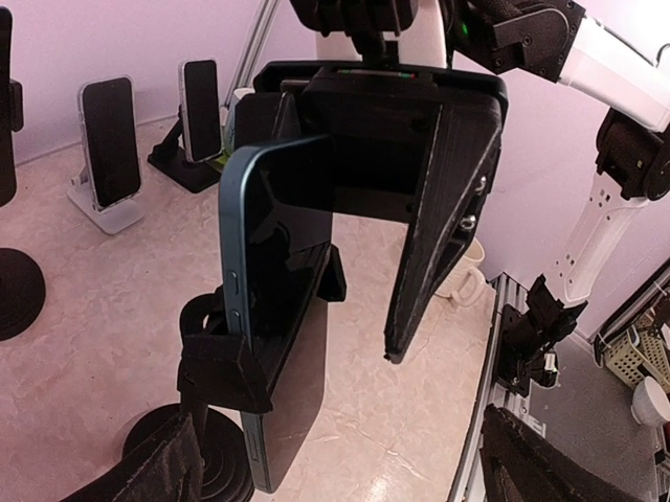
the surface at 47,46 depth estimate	0.349 m
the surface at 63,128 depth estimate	0.463 m
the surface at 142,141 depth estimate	0.560 m
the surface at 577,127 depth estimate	0.553 m
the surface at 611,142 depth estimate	0.309 m
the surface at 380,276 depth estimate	0.556 m
